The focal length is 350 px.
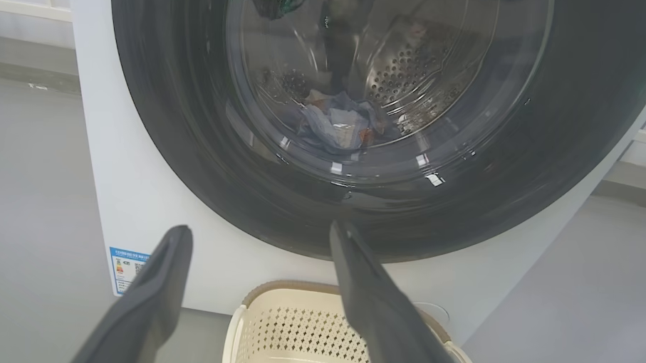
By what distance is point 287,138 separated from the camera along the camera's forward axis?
39.6 cm

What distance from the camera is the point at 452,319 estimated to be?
572 mm

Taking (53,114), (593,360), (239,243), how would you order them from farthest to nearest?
(53,114) → (593,360) → (239,243)

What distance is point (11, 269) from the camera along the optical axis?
52.4 centimetres

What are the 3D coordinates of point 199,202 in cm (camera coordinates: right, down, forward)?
(-15.7, 2.7, 42.8)

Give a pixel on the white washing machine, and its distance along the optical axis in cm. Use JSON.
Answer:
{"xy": [100, 134], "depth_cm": 37.3}

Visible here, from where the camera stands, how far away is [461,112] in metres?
0.403

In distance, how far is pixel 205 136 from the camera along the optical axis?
0.353 meters

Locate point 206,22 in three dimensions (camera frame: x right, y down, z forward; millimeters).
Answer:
(-107, -148, 313)

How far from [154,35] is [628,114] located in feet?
1.411

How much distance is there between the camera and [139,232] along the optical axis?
17.83 inches

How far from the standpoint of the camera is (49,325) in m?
0.469

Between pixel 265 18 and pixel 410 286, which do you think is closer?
pixel 265 18

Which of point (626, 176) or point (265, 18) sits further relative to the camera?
point (626, 176)

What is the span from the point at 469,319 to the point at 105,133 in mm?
596

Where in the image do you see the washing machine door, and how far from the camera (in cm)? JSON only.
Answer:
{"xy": [158, 64], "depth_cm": 30.9}

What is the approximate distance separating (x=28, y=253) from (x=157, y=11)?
0.561 m

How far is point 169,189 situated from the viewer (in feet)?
1.367

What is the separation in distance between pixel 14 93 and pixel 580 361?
5.358 feet
